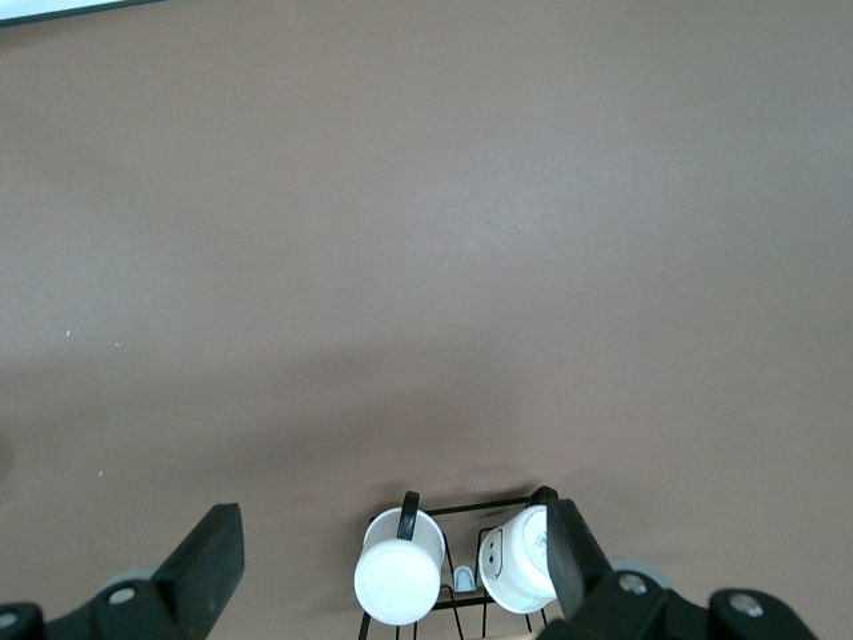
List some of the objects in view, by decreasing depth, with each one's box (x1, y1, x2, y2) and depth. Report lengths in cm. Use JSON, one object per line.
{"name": "white mug", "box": [478, 504, 556, 613], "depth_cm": 50.1}
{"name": "white mug", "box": [355, 492, 445, 625], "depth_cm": 50.1}

